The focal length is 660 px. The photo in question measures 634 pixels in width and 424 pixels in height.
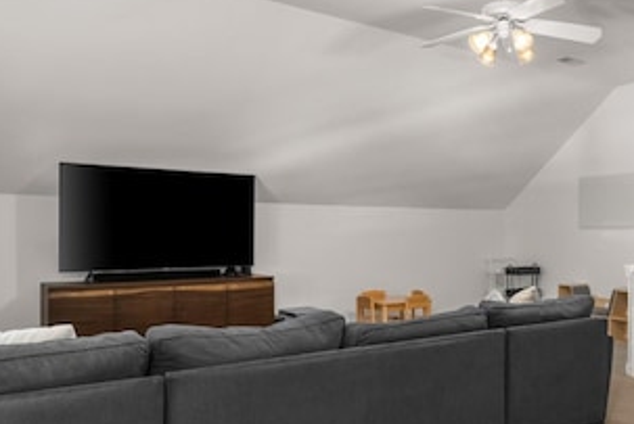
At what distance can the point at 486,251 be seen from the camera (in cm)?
843

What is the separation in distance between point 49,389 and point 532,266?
6.67 m

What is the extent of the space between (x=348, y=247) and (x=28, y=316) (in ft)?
10.4

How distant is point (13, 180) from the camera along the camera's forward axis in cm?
614

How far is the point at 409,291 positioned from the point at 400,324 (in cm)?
513

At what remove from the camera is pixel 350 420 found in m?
2.57

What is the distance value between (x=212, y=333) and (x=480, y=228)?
638 centimetres

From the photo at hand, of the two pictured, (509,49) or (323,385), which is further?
(509,49)

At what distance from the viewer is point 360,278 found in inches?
302

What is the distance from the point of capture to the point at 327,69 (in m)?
5.86

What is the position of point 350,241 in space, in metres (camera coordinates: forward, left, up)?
(7.66, -0.42, -0.35)

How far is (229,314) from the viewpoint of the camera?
6468mm

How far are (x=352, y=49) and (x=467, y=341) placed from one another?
3446mm

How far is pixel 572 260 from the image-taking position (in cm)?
738

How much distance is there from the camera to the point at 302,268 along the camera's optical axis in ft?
24.2

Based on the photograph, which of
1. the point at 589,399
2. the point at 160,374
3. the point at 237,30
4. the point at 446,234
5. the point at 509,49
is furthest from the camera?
the point at 446,234

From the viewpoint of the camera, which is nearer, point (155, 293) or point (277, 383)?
point (277, 383)

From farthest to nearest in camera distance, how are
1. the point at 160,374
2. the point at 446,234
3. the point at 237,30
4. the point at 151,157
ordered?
the point at 446,234 → the point at 151,157 → the point at 237,30 → the point at 160,374

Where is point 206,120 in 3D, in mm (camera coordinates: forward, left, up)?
(6100, 903, 785)

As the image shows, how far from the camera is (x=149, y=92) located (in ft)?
18.6

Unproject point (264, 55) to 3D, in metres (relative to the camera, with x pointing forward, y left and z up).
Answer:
(5.54, 0.37, 1.24)

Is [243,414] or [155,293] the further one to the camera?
[155,293]

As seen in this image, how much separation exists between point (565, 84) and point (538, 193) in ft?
5.77
